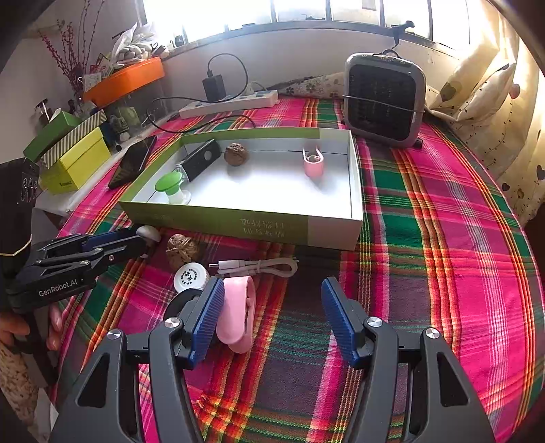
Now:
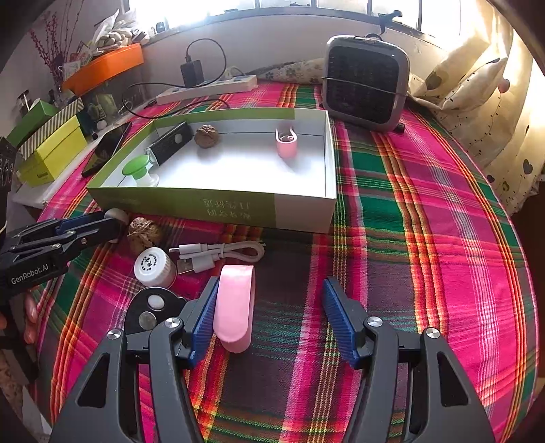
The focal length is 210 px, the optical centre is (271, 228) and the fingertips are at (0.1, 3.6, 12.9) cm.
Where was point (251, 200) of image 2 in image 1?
[286, 220]
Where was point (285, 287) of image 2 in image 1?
[316, 300]
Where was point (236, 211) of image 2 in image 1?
[271, 230]
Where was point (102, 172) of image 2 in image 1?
[133, 187]
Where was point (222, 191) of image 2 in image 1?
[259, 212]
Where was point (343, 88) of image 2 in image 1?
[364, 106]
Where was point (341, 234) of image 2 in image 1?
[366, 251]
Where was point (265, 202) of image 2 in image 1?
[298, 223]
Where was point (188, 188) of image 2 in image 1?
[225, 208]
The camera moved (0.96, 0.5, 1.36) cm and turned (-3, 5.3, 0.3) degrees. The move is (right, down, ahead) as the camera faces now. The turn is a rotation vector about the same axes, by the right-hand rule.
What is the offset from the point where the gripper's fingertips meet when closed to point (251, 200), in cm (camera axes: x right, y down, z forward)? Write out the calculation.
Same point in image 1: (286, 220)
Lens distortion: small
Corrected for the turn = (286, 220) rotated by (3, -5.3, -0.3) degrees = (266, 209)
Parallax in x = 266 - 251 = 15 px
Pixels from centre = 266 - 271 = -5 px
Depth = (focal length * move right - pixels from centre * move ahead) / parallax = (210 * 0.96 - (-5) * 1.36) / 15 = (201.6 - (-6.8)) / 15 = 208.4 / 15 = 13.9 cm
Right of the camera = (x - centre x) * depth / focal length = (251 - 271) * 13.9 / 210 = -1.3 cm
Down from the camera = (y - centre y) * depth / focal length = (200 - 228) * 13.9 / 210 = -1.9 cm
Offset = (right, down, depth) - fingertips = (-1.3, -1.9, 13.9) - (0.1, 3.6, 12.9) = (-1.4, -5.5, 1.0) cm
Between the fingers? no
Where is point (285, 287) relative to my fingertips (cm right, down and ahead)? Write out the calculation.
Same point in image 1: (316, 300)
Lens distortion: too large to triangulate
Depth: about 12.6 cm
Right of the camera: about 0.9 cm
Down from the camera: about 3.7 cm
Offset = (right, down, depth) - fingertips = (0.9, 3.7, 12.6) - (0.1, 3.6, 12.9) = (0.8, 0.1, -0.3) cm
Between the fingers? yes
